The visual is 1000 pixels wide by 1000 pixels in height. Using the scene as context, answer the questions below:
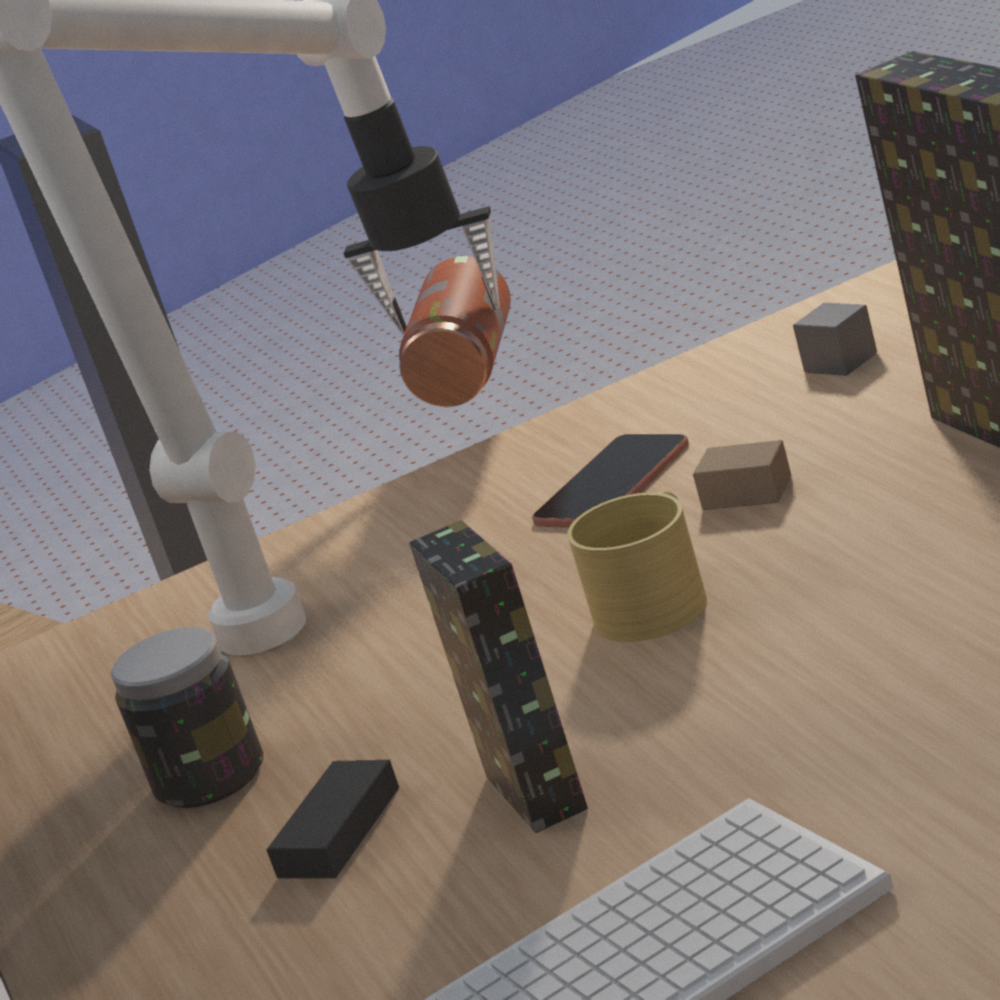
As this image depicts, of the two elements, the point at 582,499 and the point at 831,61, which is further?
the point at 831,61

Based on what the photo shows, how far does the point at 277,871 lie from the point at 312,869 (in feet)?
0.088

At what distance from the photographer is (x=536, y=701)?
4.655 feet

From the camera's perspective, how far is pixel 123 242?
165.9 centimetres

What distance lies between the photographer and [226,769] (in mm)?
1588

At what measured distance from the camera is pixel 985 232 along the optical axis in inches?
64.67

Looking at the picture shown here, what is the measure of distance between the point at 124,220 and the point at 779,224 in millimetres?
2238

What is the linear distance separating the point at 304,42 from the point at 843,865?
0.870m

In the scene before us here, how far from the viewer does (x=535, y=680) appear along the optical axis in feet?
4.640

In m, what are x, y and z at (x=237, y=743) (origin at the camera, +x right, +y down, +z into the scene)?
(-0.181, 0.168, 1.592)

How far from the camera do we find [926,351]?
1.797 meters

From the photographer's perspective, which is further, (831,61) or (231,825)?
(831,61)

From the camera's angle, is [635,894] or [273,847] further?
[273,847]

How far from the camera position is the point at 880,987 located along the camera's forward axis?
1.218 m

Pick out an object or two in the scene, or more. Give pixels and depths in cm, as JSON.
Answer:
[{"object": "box", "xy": [333, 819], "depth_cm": 148.5}]

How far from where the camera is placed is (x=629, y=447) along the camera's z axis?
1.931m

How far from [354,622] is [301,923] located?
0.402 meters

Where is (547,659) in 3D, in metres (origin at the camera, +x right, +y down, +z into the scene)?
(0.034, 0.114, 1.651)
